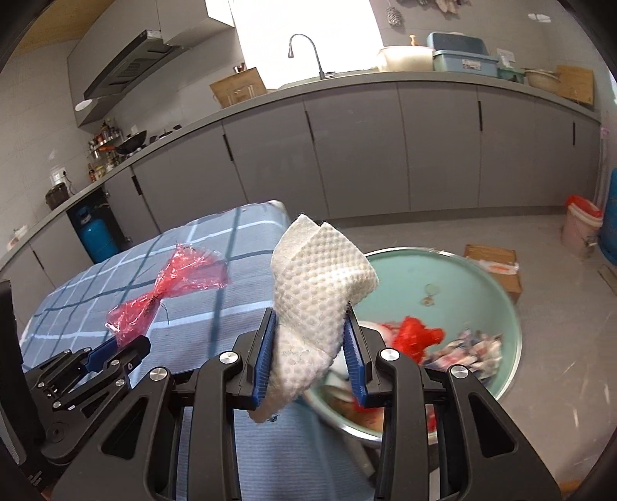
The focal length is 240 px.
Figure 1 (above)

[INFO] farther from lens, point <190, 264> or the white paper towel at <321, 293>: point <190, 264>
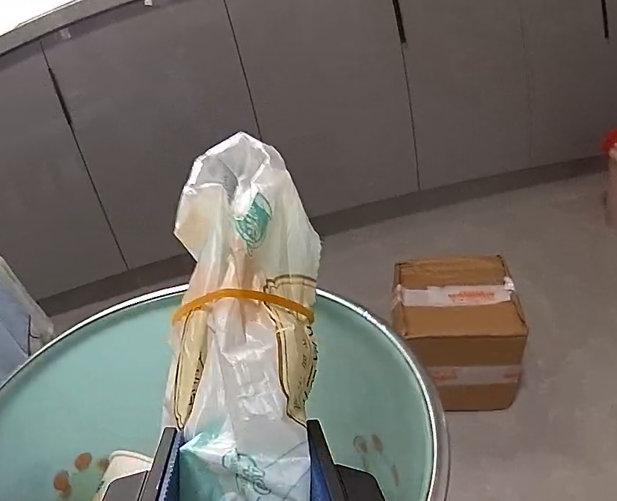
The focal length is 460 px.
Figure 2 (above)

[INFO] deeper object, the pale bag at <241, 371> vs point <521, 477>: point <521, 477>
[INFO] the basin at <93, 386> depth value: 233 mm
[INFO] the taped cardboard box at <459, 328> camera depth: 660 mm
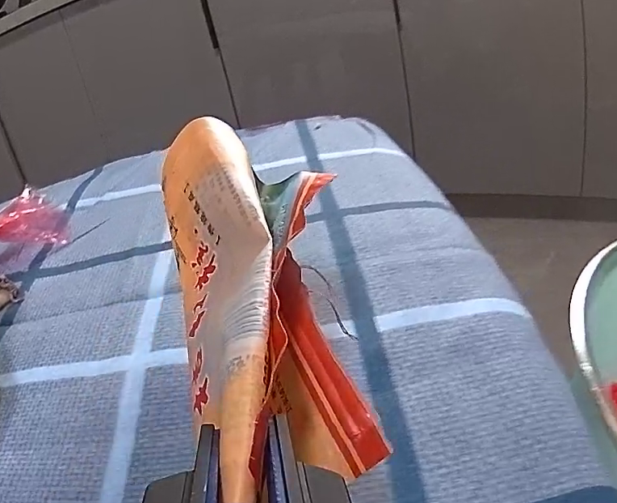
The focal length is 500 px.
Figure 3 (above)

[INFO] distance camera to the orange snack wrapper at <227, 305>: 136 mm
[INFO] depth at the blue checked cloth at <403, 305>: 227 mm
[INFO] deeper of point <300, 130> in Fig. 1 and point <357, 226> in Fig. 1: point <357, 226> in Fig. 1
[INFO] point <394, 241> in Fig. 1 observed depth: 1121 mm
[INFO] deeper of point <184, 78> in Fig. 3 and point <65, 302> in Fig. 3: point <184, 78> in Fig. 3
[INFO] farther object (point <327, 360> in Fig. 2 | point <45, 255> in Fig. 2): point <45, 255> in Fig. 2
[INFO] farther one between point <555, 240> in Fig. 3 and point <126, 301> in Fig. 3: point <555, 240> in Fig. 3
